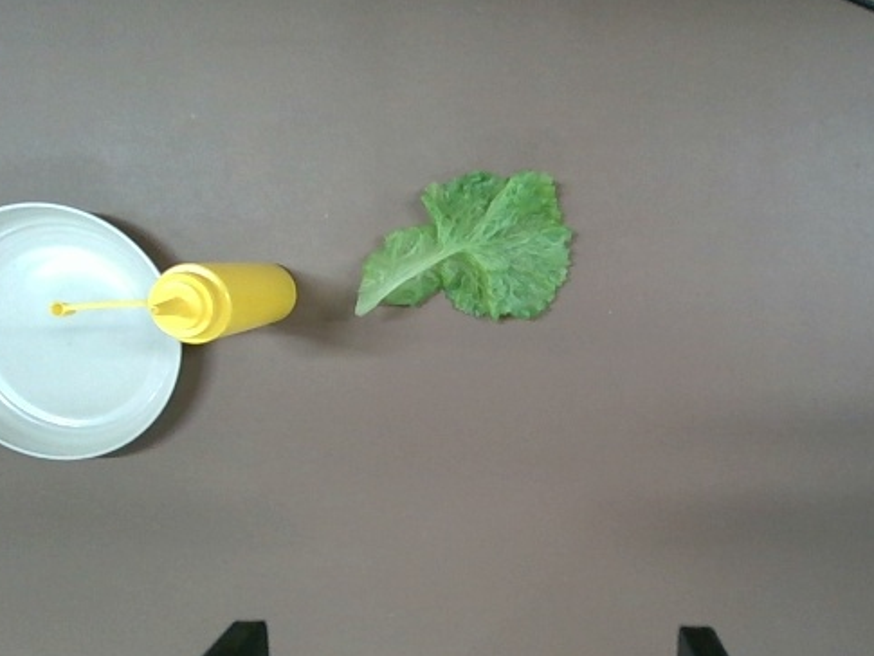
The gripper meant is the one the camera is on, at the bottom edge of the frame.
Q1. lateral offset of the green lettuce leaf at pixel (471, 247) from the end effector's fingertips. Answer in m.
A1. 0.026 metres to the left.

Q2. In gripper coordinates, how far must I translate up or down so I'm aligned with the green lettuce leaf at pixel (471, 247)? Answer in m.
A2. The TCP, moving up or down in gripper coordinates to center on the green lettuce leaf at pixel (471, 247), needs to go 0.122 metres up.

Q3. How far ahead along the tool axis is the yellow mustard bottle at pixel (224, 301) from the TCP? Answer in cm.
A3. Around 26.7 centimetres forward.

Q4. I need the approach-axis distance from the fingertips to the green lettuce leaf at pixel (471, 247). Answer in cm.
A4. About 37.3 centimetres, forward only.

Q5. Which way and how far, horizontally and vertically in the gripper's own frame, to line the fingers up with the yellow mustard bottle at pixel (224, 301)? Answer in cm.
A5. Move 16.8 centimetres to the left and 8.2 centimetres up.

